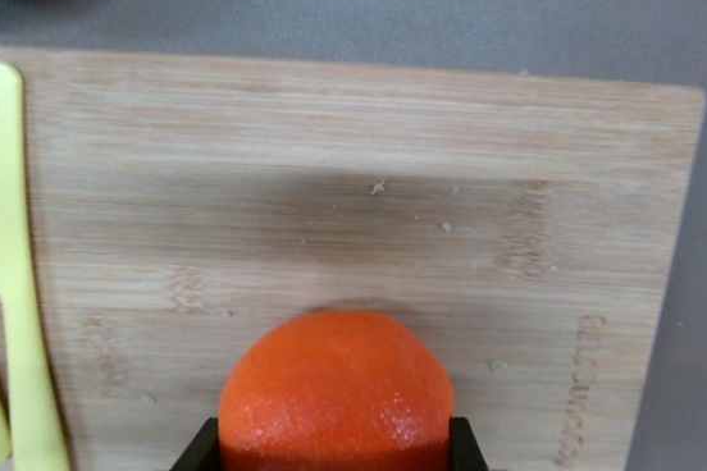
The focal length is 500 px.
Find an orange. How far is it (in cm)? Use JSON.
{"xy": [336, 411], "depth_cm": 12.8}
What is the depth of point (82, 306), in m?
0.183
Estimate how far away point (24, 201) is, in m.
0.171
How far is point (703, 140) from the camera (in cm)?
18.2
